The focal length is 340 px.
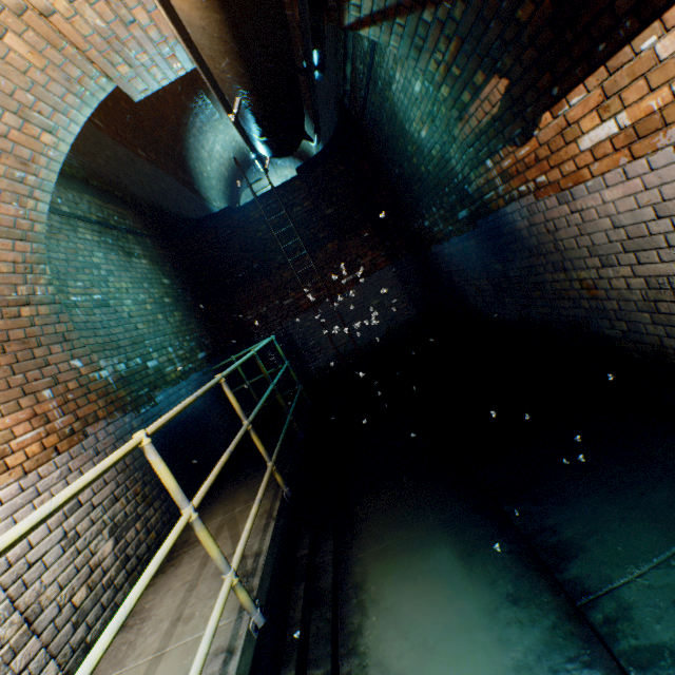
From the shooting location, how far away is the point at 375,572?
3.07 m

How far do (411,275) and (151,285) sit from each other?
5.14 metres

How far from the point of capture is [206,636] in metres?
1.61

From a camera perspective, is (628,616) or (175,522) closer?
(628,616)

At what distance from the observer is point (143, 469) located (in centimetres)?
361

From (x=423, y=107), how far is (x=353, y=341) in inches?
183

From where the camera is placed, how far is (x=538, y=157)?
258cm

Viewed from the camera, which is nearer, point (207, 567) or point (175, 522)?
point (207, 567)

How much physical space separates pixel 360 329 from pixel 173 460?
4.81m

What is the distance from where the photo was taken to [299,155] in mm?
16531

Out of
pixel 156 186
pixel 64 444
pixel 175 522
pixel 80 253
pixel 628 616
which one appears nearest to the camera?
pixel 628 616

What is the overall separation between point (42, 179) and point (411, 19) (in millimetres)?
3273

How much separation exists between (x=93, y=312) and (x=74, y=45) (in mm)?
2633

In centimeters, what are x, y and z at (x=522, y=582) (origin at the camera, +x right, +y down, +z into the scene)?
(131, 173, 238)

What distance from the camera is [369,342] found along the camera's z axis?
311 inches

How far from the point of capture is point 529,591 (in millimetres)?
2312

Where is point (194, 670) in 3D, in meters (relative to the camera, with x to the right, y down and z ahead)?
(-0.62, 1.44, 1.46)

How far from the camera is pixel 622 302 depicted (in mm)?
2545

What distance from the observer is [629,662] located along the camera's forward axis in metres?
1.68

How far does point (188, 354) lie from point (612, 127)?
573 cm

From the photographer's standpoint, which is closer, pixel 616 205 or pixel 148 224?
pixel 616 205

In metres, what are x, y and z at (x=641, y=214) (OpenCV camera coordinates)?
(1.85, -0.75, 2.05)

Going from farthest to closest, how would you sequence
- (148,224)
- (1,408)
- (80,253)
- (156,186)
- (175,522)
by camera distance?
1. (156,186)
2. (148,224)
3. (80,253)
4. (175,522)
5. (1,408)
